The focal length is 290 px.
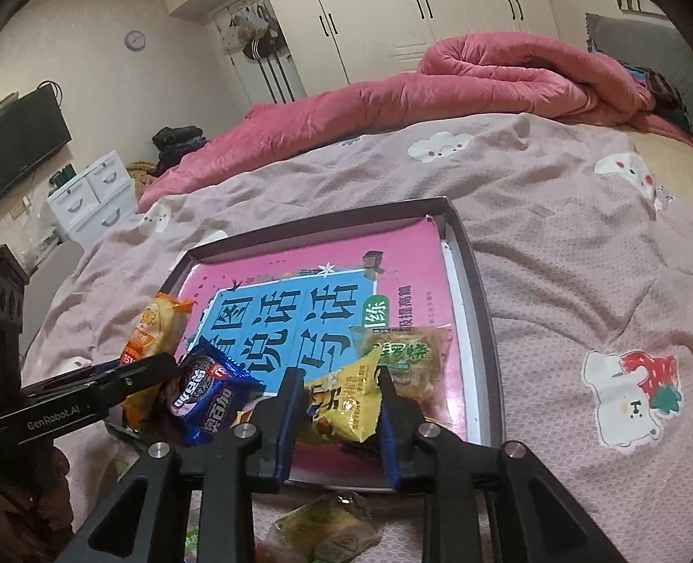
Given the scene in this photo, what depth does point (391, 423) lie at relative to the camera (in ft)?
0.268

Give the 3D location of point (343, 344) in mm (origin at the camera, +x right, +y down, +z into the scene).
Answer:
(-2, 43, 192)

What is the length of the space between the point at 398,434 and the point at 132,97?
2.609 metres

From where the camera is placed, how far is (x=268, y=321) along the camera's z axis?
0.749ft

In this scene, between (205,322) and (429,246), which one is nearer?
(429,246)

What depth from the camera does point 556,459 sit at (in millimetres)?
94

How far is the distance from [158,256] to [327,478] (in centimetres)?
42.9

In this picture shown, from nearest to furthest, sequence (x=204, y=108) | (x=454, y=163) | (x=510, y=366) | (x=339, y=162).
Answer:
(x=510, y=366) < (x=454, y=163) < (x=339, y=162) < (x=204, y=108)

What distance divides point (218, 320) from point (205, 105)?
3.006 m

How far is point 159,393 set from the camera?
0.163 metres

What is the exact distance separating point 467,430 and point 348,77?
2.627 m

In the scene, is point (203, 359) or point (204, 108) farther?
point (204, 108)

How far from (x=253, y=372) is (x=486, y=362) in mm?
155

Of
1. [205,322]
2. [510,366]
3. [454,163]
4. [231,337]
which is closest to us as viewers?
[510,366]

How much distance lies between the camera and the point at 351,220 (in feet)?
0.891

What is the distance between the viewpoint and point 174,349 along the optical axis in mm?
168

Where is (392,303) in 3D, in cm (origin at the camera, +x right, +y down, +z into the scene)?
(3.3, 1.6, 20.7)

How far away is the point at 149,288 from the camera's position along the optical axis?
31.2 centimetres

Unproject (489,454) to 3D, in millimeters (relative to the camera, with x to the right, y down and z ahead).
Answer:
(42, 49, 65)

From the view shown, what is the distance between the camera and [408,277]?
8.63 inches

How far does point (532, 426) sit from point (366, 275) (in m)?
0.167

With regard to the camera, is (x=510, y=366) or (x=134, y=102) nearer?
(x=510, y=366)

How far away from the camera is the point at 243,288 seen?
27.4 centimetres
